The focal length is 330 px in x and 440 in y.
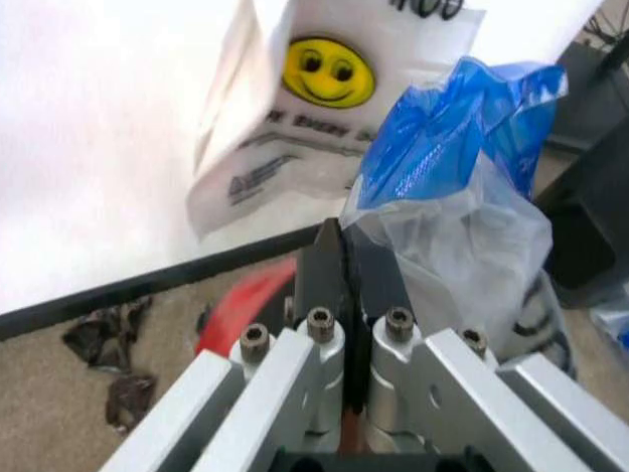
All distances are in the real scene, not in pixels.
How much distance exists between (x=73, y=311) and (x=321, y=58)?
1.554 ft

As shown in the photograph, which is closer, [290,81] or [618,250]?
[290,81]

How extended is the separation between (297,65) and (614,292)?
780mm

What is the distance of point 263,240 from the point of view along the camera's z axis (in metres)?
0.608

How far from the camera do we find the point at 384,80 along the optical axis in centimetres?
36.9

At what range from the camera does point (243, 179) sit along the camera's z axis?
0.408 m

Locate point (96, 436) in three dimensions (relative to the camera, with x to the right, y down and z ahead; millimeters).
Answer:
(-316, 218, 466)

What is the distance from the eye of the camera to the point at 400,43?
0.342 m

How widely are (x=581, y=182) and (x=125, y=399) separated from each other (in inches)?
35.82

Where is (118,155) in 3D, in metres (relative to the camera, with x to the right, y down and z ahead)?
(-0.214, -0.066, 0.353)

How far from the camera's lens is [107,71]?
290mm

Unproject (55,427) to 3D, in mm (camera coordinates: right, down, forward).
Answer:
(-369, 205, 459)

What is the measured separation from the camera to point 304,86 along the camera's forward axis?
14.40 inches

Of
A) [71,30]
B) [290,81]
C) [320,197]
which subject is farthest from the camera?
[320,197]

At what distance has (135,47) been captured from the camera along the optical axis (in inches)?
11.23

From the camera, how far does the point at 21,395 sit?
1.513 feet

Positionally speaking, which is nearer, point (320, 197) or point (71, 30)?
point (71, 30)

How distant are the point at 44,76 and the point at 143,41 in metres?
0.084

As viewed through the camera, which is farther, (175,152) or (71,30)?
(175,152)

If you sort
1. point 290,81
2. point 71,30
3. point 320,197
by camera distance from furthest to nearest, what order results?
point 320,197, point 290,81, point 71,30

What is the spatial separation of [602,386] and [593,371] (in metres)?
0.025

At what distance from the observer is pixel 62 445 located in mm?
454

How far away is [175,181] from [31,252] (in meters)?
0.186
